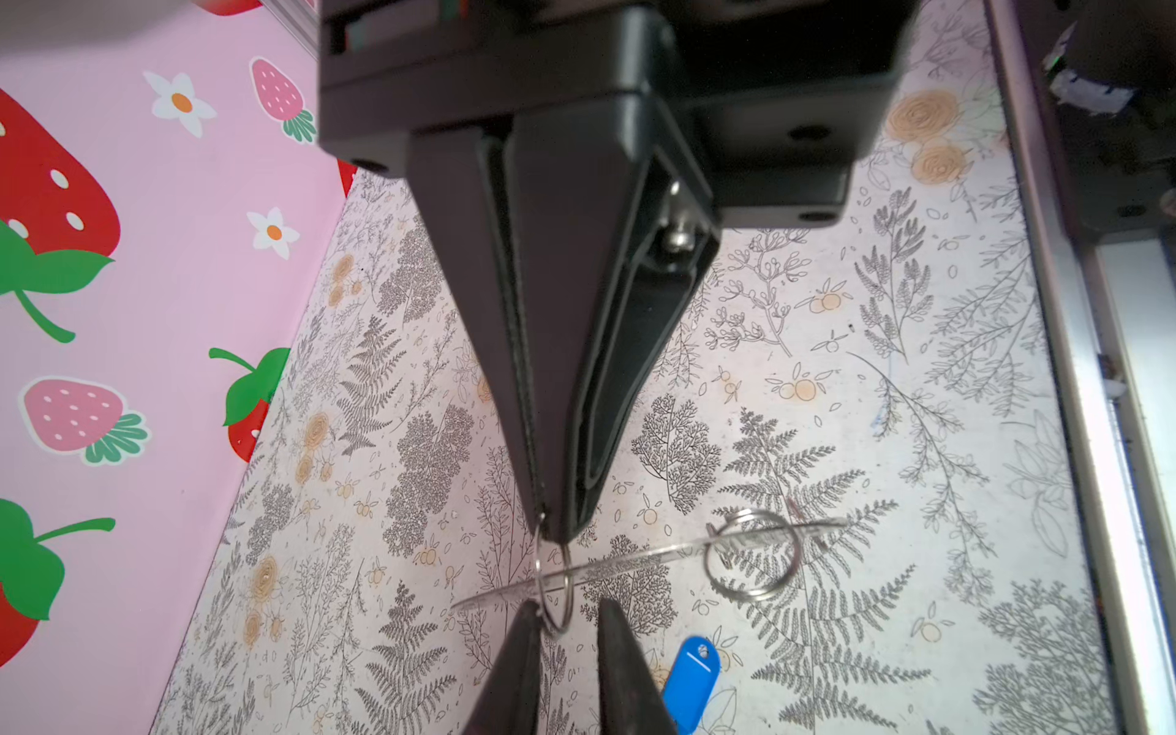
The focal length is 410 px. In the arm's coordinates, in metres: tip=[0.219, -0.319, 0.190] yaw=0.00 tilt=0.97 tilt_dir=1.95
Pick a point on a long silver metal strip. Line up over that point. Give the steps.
Long silver metal strip: pixel (1039, 187)
Spot straight below the gripper: (714, 594)
Error right in the image ≈ 0.204 m
Error up in the image ≈ 0.196 m
Image right, in the arm's axes = (cos(yaw), sin(yaw)) = (cos(0.00), sin(0.00)) = (1.000, 0.000)
Image up, in the arm's axes = (-sin(yaw), cos(yaw)) = (0.000, 1.000)
Move = error right × image right + error up × image up = 0.204 × (1.000, 0.000) + 0.196 × (0.000, 1.000) = (0.204, 0.196) m
Goal = tip + move = (0.219, -0.319) + (0.204, 0.196) = (0.423, -0.123) m
Distance to move = √(0.204² + 0.196²) = 0.283 m
Lined up to begin with (within 0.02 m)? 0.283 ≥ 0.02, so no
